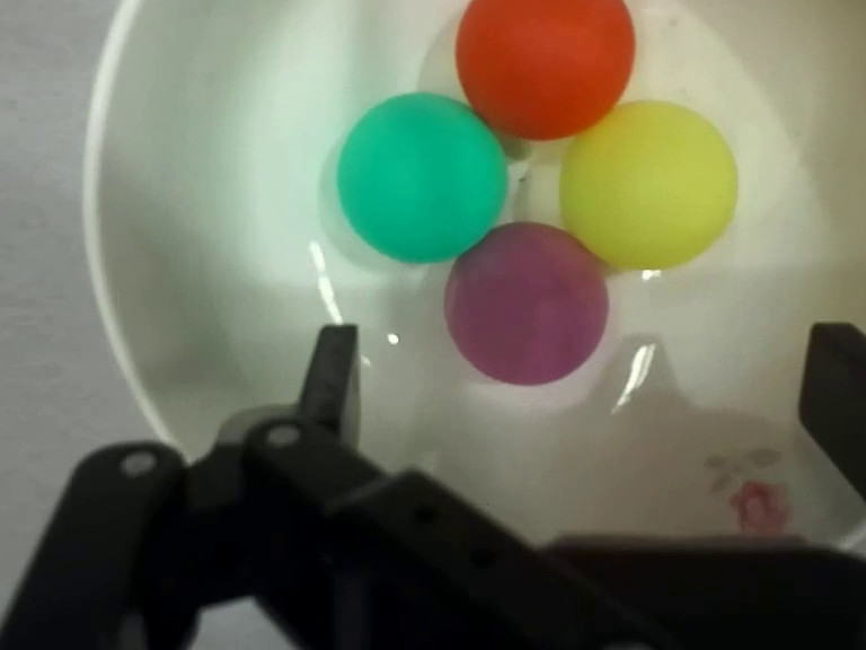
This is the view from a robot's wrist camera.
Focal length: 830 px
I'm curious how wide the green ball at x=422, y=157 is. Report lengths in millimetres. ~37 millimetres.
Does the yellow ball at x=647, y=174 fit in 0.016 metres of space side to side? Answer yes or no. No.
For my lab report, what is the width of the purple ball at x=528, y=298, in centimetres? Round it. ~4 centimetres.
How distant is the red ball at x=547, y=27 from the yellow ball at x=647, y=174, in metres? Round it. ~0.04 metres.
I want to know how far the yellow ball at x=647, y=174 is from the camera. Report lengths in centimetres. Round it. ~18 centimetres.
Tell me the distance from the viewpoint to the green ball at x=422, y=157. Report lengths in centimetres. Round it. ~18 centimetres.
